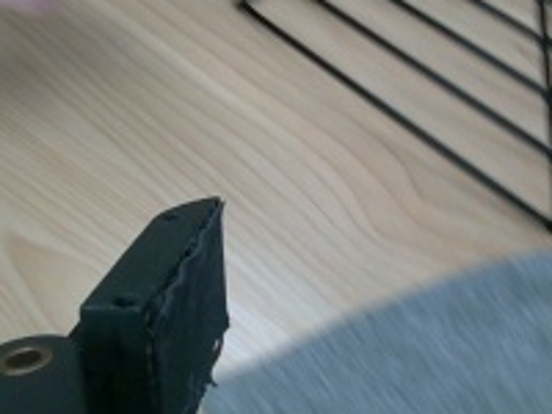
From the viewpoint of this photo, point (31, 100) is 27.3 cm away.
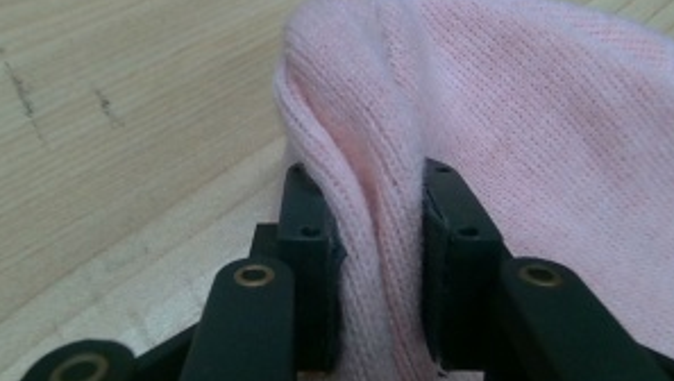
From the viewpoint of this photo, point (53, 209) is 14.0 cm away.
